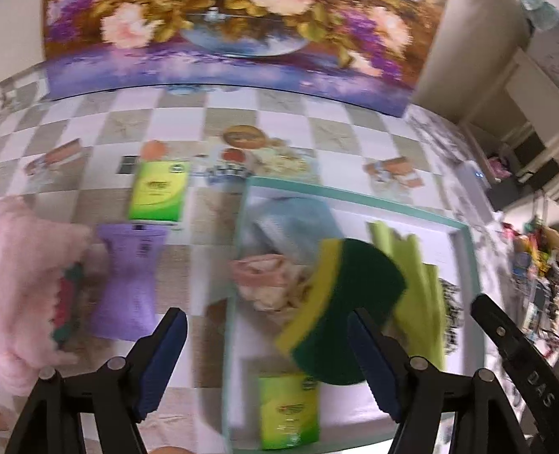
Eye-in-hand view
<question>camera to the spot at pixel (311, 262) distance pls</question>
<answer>Roughly 19.8 centimeters.</answer>
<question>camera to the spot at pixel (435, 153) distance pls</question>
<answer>Roughly 37.8 centimeters.</answer>
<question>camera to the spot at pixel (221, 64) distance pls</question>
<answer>Roughly 29.7 centimeters.</answer>
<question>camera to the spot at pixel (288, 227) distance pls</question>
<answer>Roughly 20.9 centimeters.</answer>
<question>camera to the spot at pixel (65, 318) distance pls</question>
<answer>Roughly 14.6 centimeters.</answer>
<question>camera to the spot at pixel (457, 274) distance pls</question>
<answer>Roughly 27.7 centimeters.</answer>
